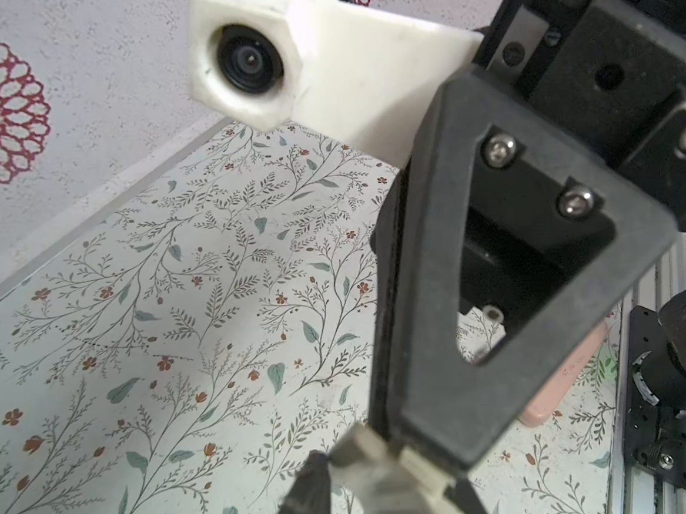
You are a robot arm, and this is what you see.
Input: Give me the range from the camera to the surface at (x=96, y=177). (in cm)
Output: 64.0
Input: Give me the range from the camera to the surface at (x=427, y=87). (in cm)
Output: 12.5
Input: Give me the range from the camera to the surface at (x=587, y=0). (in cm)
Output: 8.6
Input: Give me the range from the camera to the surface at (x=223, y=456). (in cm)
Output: 40.9
